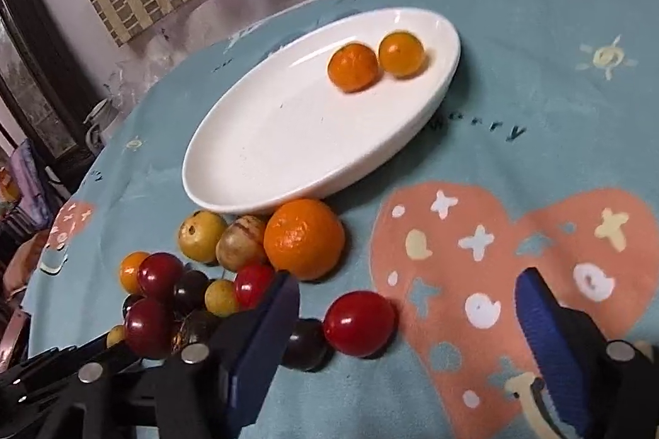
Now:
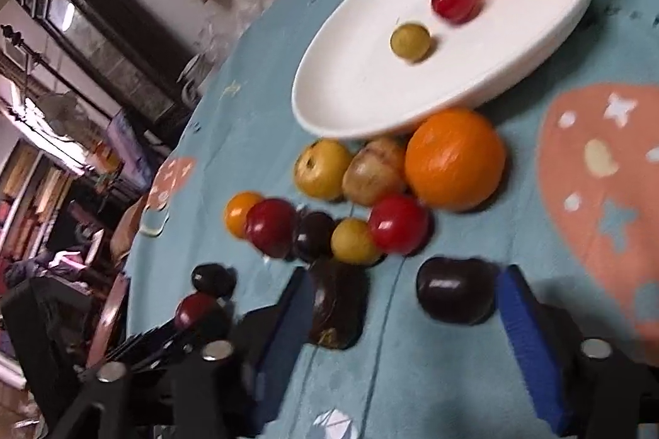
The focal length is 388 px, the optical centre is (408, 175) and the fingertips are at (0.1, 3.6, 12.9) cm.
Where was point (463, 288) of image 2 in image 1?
[302, 341]
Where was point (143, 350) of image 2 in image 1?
[61, 370]
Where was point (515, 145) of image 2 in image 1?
[354, 230]
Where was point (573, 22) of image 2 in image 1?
[416, 128]
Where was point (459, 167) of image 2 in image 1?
[302, 246]
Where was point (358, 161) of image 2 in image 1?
[229, 233]
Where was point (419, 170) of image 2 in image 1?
[273, 245]
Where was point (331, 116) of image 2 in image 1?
[212, 191]
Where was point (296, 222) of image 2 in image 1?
[179, 277]
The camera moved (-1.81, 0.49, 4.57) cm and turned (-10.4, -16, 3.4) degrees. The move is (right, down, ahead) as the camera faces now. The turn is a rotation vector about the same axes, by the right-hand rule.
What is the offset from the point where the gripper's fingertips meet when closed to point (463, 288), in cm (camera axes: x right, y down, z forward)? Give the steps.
Same point in image 1: (302, 341)
Lens distortion: too large to triangulate
Estimated depth ≈ 13.8 cm
Right of the camera = (x − centre x) × depth ÷ focal length = (463 − 408) × 13.8 ÷ 388 = 2.0 cm
Down from the camera = (y − centre y) × depth ÷ focal length = (288 − 175) × 13.8 ÷ 388 = 4.0 cm
Offset = (right, down, depth) − fingertips = (2.0, 4.0, 13.8) − (0.1, 3.6, 12.9) = (1.9, 0.4, 0.9) cm
Would closing now pinch that exact spot? maybe
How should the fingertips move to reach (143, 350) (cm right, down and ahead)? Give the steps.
Same point in image 1: (61, 370)
Lens distortion: too large to triangulate
Estimated depth ≈ 21.4 cm
Right of the camera ≈ -19.5 cm
Down from the camera ≈ 12.8 cm
Offset = (right, down, depth) − fingertips = (-19.5, 12.8, 21.4) − (0.1, 3.6, 12.9) = (-19.6, 9.2, 8.5) cm
Would closing now pinch that exact spot? no
